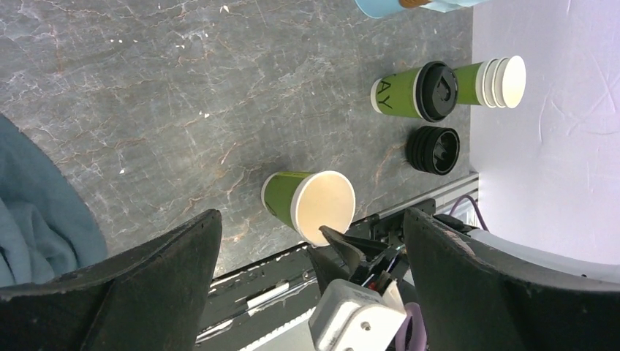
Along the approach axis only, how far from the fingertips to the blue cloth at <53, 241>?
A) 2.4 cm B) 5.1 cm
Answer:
B)
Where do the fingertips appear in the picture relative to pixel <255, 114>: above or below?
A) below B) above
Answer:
A)
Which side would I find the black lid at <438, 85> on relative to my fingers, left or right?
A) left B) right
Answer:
B)
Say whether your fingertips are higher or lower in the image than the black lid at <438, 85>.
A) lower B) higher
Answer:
A)
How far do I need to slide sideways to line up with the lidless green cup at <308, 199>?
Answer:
0.4 cm left
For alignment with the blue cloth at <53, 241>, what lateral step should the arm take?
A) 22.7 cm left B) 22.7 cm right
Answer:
A)
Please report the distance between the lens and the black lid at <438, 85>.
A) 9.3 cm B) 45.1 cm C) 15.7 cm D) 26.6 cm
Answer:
B)
